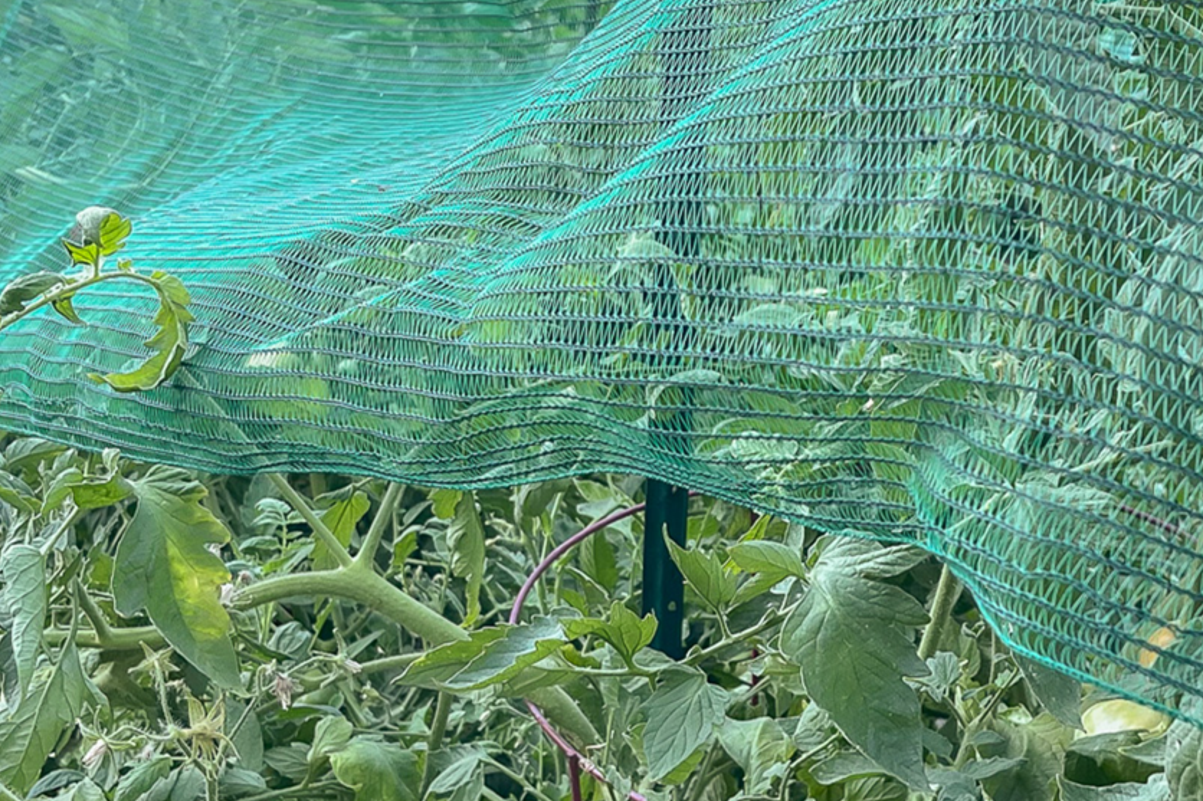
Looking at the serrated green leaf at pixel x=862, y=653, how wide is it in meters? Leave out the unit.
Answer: 0.06
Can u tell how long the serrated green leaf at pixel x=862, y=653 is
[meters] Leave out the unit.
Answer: 0.12
